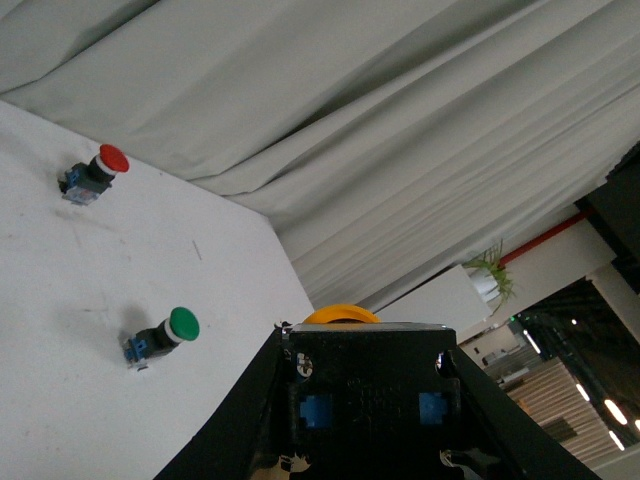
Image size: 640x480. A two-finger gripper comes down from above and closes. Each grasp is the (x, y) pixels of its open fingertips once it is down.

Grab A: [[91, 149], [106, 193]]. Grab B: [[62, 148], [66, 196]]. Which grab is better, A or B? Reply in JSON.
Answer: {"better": "A", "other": "misses"}

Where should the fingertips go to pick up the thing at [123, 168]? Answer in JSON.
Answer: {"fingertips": [[70, 155], [123, 187]]}

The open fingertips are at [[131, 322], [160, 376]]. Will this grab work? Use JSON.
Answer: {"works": false, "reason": "misses"}

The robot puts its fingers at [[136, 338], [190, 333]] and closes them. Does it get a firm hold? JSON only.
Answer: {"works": true}

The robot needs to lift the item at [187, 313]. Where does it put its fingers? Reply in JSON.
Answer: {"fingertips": [[150, 312], [181, 360]]}

